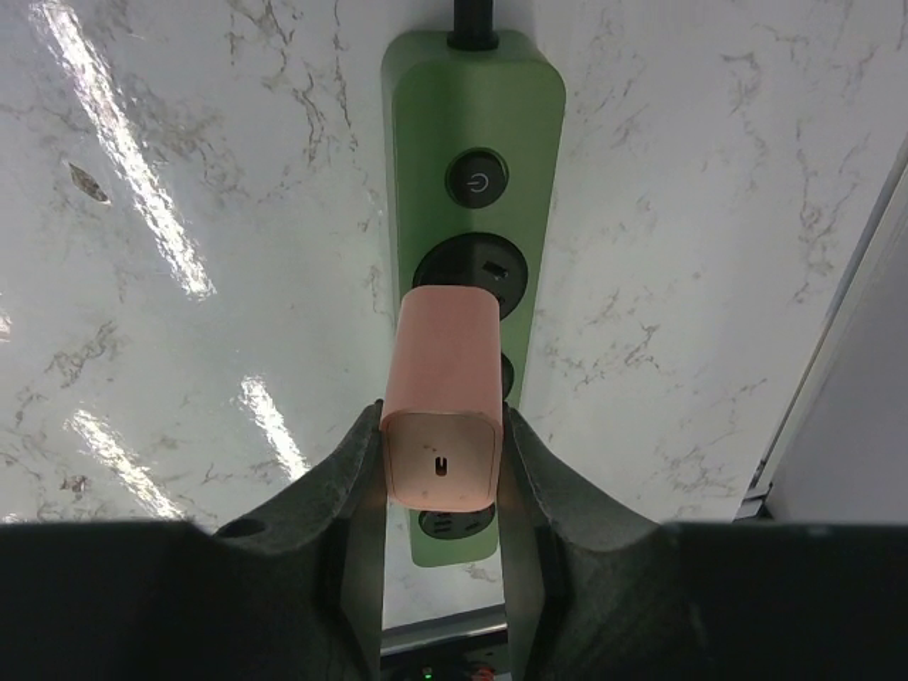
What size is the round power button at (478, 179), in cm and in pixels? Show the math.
Real span ≈ 1.7 cm
Opposite edges: (447, 179), (507, 179)
Apparent span = 507 − 447 = 60 px
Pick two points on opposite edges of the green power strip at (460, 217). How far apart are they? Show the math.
Real span ≈ 4.5 cm
Opposite edges: (392, 217), (546, 217)
Apparent span = 546 − 392 = 154 px
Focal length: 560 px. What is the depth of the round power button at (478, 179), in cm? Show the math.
Depth = focal length × real span ÷ apparent span = 560 × 1.7 ÷ 60 = 15.9 cm
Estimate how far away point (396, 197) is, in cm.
15.4
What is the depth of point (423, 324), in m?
0.136
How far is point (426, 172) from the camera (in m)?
0.149
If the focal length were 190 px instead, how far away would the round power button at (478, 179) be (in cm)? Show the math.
Depth = focal length × real span ÷ apparent span = 190 × 1.7 ÷ 60 = 5.4 cm
